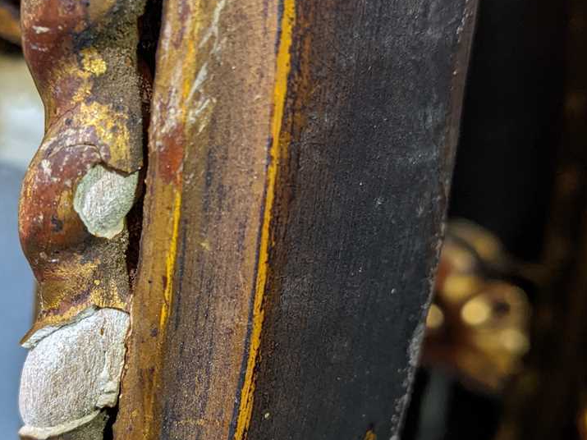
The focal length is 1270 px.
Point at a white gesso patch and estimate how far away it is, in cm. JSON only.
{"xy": [73, 373], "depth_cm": 13.7}
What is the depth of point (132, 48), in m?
0.134
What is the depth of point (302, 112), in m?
0.129
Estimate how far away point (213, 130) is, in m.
0.128
